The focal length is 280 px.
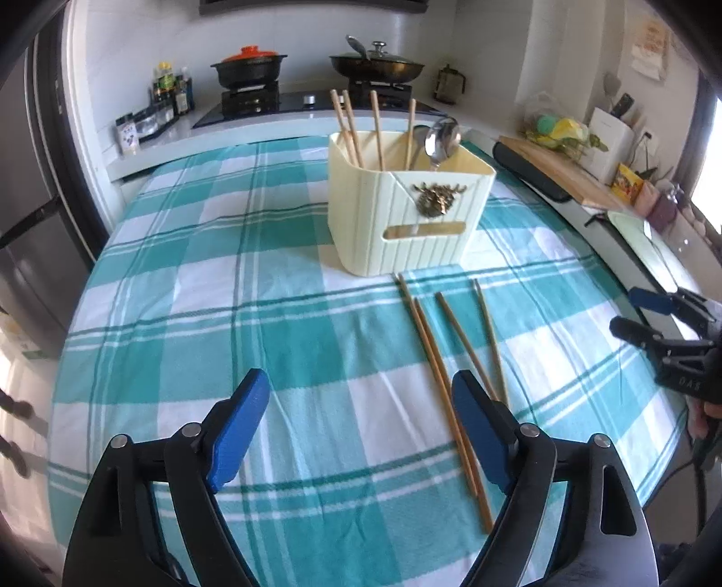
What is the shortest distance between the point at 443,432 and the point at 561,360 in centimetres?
17.1

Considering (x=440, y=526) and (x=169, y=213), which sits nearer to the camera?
(x=440, y=526)

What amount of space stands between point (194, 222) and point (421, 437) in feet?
1.323

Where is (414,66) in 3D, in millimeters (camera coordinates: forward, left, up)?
(645, -176, 741)

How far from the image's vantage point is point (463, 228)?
0.284 meters

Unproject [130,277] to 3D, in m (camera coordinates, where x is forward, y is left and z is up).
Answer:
(0.278, 0.304, 0.029)

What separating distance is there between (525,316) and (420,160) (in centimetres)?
22.7

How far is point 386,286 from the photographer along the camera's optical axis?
29.6 cm

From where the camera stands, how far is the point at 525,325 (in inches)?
10.86

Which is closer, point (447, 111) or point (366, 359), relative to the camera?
point (366, 359)

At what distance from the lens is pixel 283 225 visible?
355 millimetres

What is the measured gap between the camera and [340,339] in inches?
9.87

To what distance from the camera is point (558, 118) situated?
0.570m

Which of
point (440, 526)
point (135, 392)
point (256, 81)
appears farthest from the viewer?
point (256, 81)

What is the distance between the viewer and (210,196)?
0.405 meters

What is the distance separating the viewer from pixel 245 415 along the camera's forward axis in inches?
3.50

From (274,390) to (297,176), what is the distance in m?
0.377

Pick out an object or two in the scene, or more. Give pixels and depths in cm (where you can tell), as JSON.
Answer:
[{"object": "lidded wok", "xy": [378, 63], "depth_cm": 60.2}, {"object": "orange lid", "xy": [250, 53]}, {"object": "cream ribbed utensil holder", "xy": [405, 212], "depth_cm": 24.8}, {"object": "teal checked tablecloth", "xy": [226, 316], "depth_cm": 25.6}, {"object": "wooden cutting board", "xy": [554, 167], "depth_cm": 46.8}]
